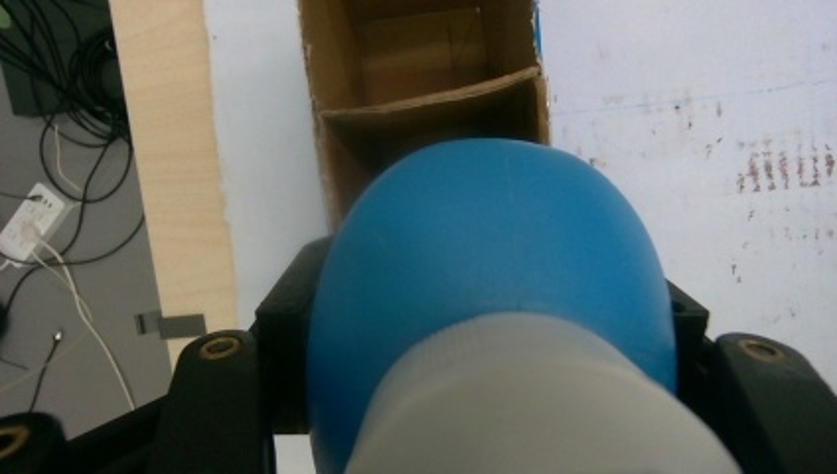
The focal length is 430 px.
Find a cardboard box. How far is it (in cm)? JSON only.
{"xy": [425, 78], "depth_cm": 32.8}
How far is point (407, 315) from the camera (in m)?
0.067
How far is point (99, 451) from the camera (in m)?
0.063
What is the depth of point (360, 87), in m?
0.310
